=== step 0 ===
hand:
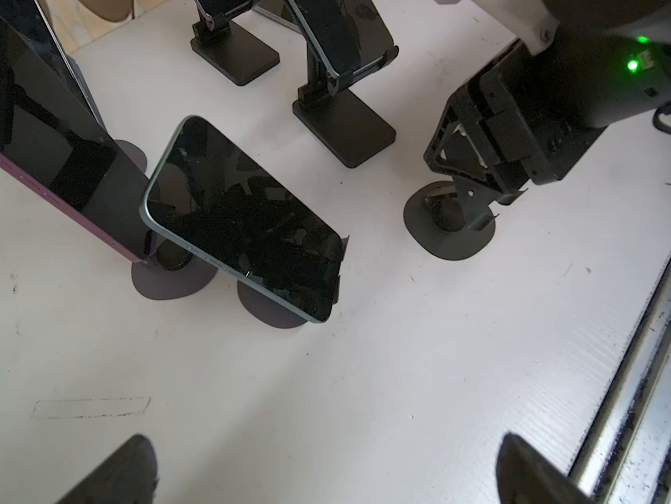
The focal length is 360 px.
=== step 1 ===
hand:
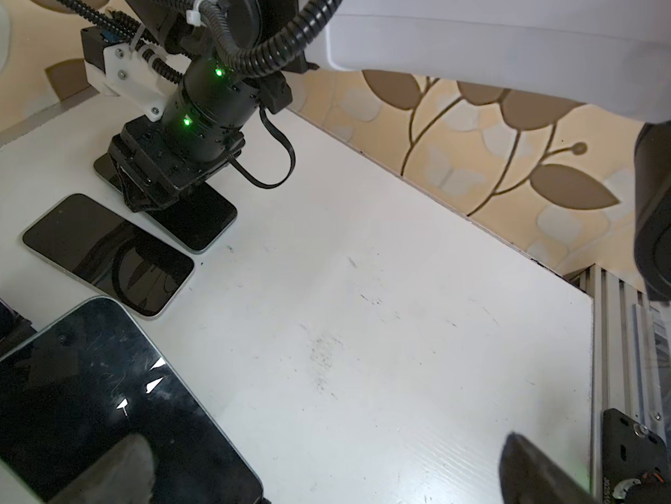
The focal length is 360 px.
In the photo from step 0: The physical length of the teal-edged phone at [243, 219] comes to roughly 0.149 metres.
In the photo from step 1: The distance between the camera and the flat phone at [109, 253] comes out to 0.349 metres.
